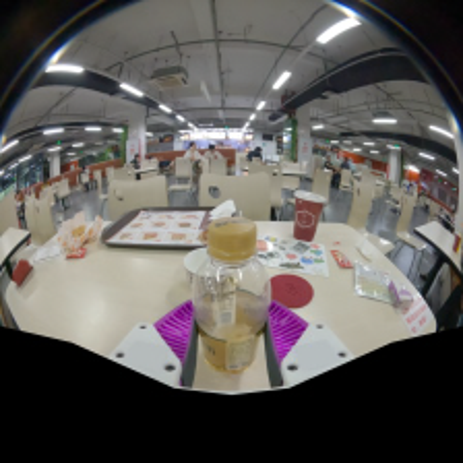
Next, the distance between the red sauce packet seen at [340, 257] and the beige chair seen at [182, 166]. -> Looks like 3.835 m.
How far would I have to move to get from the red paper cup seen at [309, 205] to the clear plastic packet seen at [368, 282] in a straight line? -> It's about 0.237 m.
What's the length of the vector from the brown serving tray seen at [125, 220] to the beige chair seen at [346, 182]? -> It's about 4.676 m.
